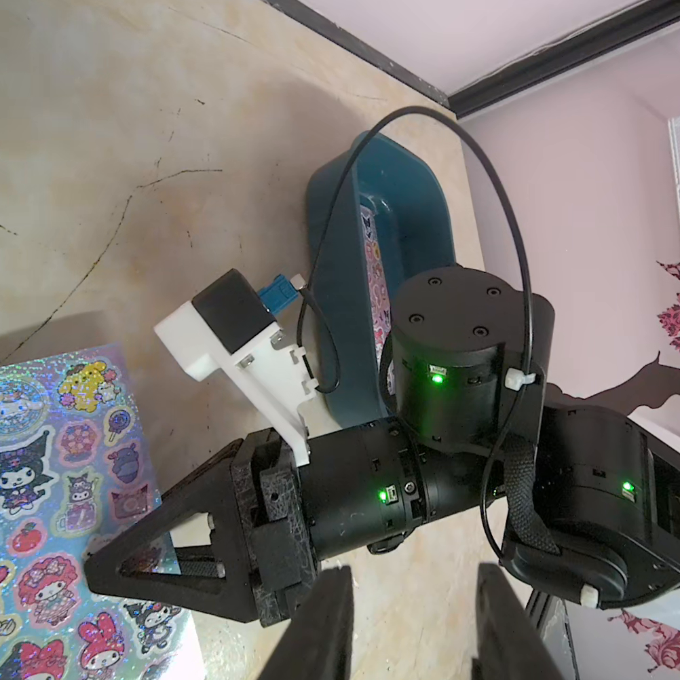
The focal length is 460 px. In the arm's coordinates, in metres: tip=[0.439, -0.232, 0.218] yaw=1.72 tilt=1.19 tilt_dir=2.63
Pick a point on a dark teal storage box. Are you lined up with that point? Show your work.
Dark teal storage box: pixel (393, 184)
Where the gripper would land if it went straight down: (24, 556)
Gap right in the image ≈ 0.219 m
Gap up in the image ≈ 0.304 m
Image right, in the arm's axes = (cos(yaw), sin(yaw)) = (cos(1.72), sin(1.72)) = (-0.149, 0.989)
Image up, in the arm's axes = (-sin(yaw), cos(yaw)) = (-0.989, -0.149)
Move = gap right × image right + gap up × image up = 0.219 × (-0.149, 0.989) + 0.304 × (-0.989, -0.149) = (-0.333, 0.171) m
Target = tip + move = (0.439, -0.232) + (-0.333, 0.171) = (0.106, -0.061) m
Distance to move = √((-0.333)² + 0.171²) = 0.374 m
Lined up (within 0.02 m)? 0.374 ≥ 0.02, so no
